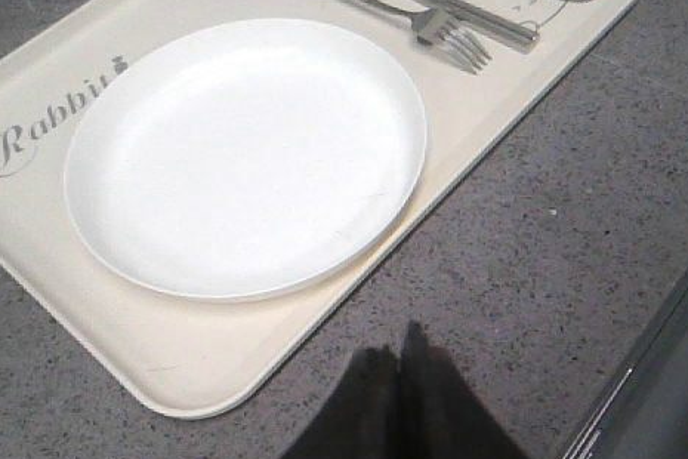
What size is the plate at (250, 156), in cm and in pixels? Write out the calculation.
Real span ≈ 18.4 cm
Opposite edges: (71, 219), (422, 102)
Span in pixels = √((422 - 71)² + (219 - 102)²) = 370 px
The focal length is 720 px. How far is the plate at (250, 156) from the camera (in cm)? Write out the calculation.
Depth = focal length · real span / span in pixels = 720 · 18.4 / 370 = 35.8 cm
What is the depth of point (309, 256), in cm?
34.8
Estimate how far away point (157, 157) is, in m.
0.39
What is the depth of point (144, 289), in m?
0.35
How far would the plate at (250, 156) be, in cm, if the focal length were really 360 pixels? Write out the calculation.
Depth = focal length · real span / span in pixels = 360 · 18.4 / 370 = 17.9 cm
